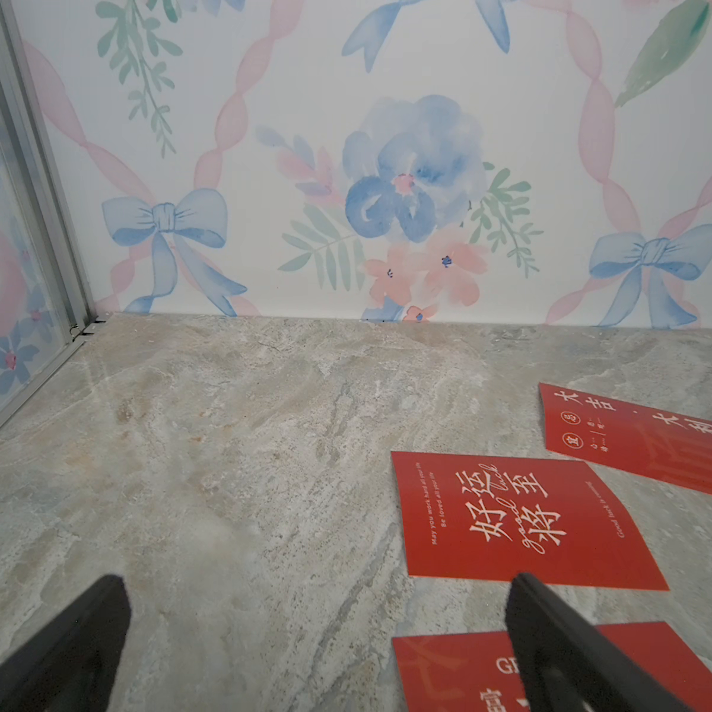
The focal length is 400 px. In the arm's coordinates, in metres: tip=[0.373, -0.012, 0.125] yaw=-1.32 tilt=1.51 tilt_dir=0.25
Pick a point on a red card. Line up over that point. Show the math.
Red card: pixel (499, 517)
Where the gripper would land: below the picture
Error right in the picture ≈ 0.112 m
Error up in the picture ≈ 0.108 m
Picture right, in the arm's axes = (cos(yaw), sin(yaw)) = (cos(-1.32), sin(-1.32)) = (0.248, -0.969)
Picture up, in the arm's axes = (-sin(yaw), cos(yaw)) = (0.969, 0.248)
Move = error right · picture right + error up · picture up = 0.112 · (0.248, -0.969) + 0.108 · (0.969, 0.248) = (0.132, -0.082) m
Target = tip + move = (0.373, -0.012) + (0.132, -0.082) = (0.505, -0.094) m
Distance to move = √(0.132² + (-0.082)²) = 0.155 m
Lined up before moving (within 0.02 m)? 0.155 ≥ 0.02, so no
